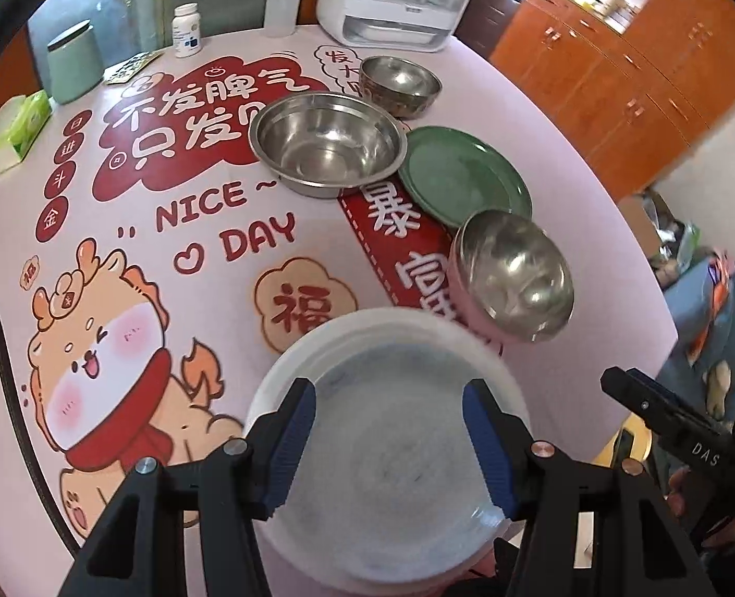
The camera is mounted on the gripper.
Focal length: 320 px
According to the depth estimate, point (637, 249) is 428 millimeters from the camera.
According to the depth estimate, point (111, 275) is 223 millimeters from the camera.
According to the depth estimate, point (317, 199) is 300 millimeters from the camera.
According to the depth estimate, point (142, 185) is 264 millimeters from the camera.
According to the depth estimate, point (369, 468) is 215 millimeters from the camera.
